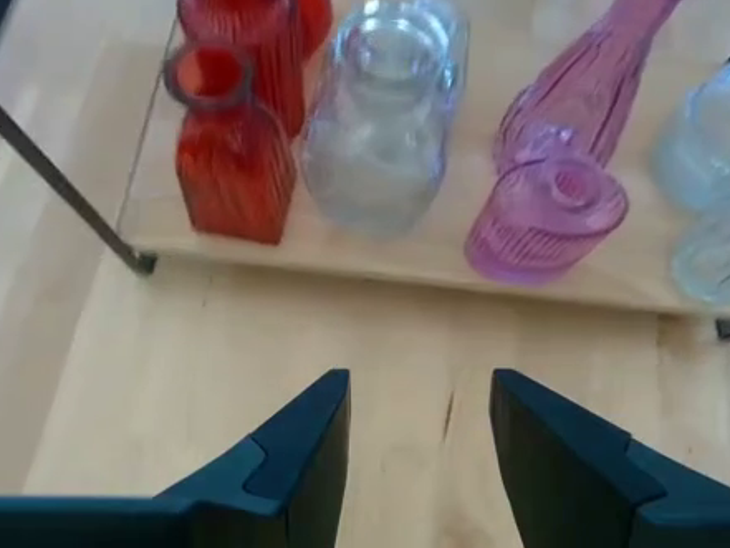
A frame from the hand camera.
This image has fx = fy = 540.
Where would you grab the pink bottle vase located at x=575, y=103, its left or right side, to pull it in toward the middle of the image?
=> left
If a cloth were dragged sideways across the view toward the right, which would be the final one it met, the red vase located at x=237, y=174 or the pink bottle vase located at x=575, y=103?
=> the pink bottle vase
